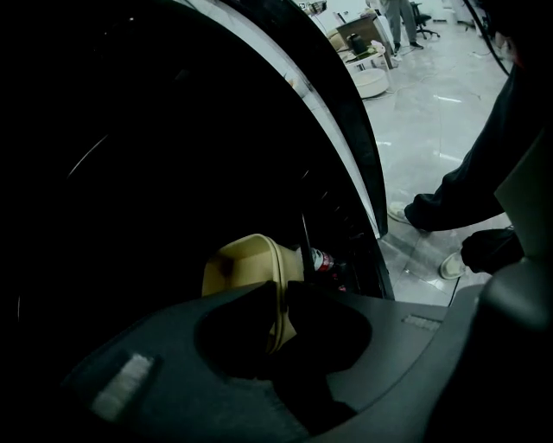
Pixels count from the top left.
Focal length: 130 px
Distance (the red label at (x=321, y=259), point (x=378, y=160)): 264 millimetres.
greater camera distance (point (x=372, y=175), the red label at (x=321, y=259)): The red label at (x=321, y=259).
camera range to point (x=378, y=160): 205 millimetres.
